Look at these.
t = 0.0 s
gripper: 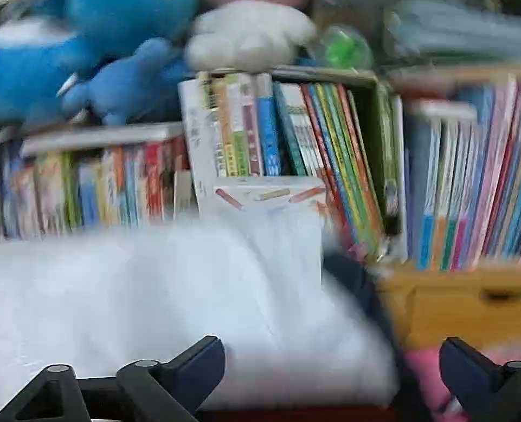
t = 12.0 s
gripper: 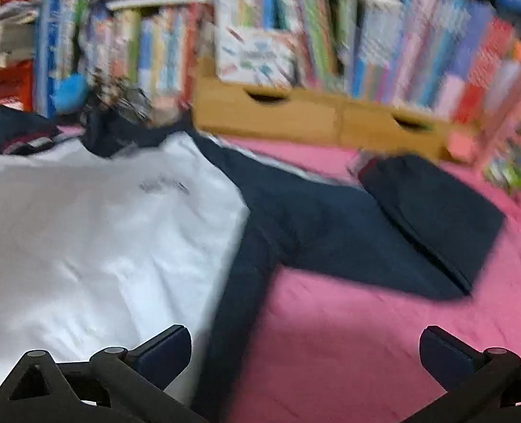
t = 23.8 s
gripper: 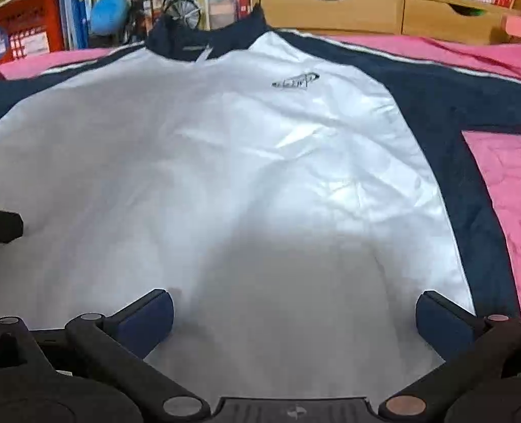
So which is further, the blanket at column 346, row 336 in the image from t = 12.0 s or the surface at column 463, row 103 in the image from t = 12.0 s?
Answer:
the surface at column 463, row 103 in the image from t = 12.0 s
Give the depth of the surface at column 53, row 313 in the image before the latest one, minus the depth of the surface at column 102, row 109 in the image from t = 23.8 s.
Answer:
-0.12 metres
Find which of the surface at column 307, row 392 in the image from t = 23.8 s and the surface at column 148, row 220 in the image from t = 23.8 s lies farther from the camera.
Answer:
the surface at column 148, row 220 in the image from t = 23.8 s
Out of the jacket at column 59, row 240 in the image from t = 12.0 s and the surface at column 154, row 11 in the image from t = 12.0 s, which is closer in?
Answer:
the jacket at column 59, row 240 in the image from t = 12.0 s
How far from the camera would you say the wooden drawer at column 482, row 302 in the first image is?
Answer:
0.39 metres
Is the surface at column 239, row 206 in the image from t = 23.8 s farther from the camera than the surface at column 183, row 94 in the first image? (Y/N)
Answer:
N
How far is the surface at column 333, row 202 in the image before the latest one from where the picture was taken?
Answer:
0.34 metres
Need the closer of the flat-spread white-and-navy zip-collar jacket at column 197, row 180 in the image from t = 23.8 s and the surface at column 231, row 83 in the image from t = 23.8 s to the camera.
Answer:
the flat-spread white-and-navy zip-collar jacket at column 197, row 180 in the image from t = 23.8 s
